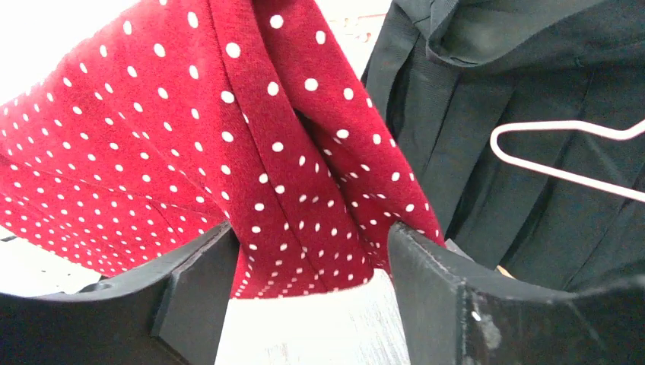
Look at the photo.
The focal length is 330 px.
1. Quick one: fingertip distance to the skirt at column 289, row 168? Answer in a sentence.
I'd put it at 4.7 centimetres.
